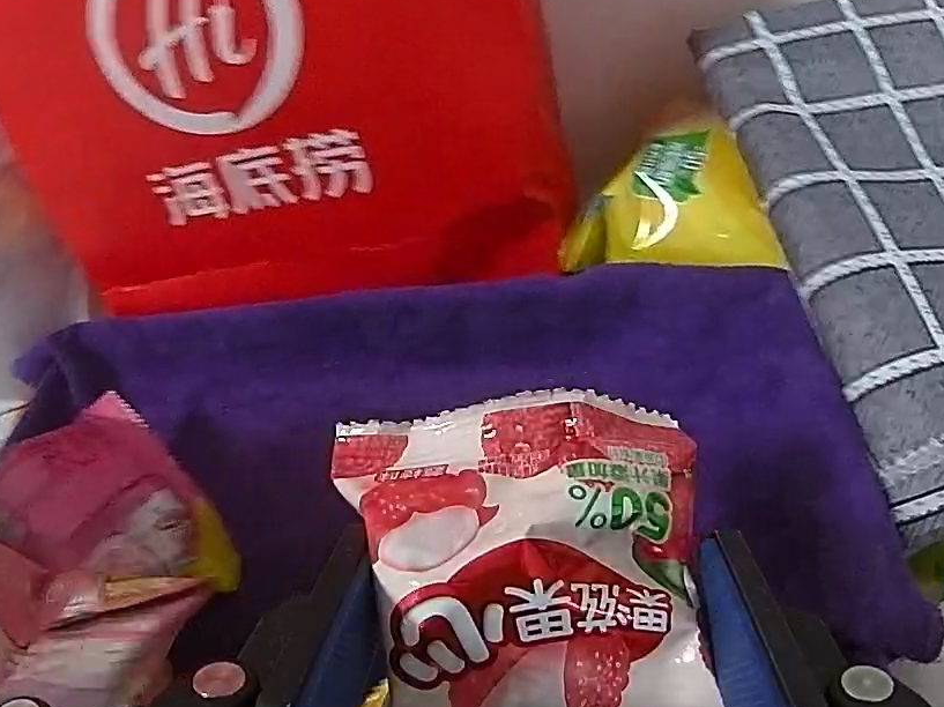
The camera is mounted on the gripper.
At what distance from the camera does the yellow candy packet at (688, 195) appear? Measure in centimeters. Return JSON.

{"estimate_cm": 26.8}

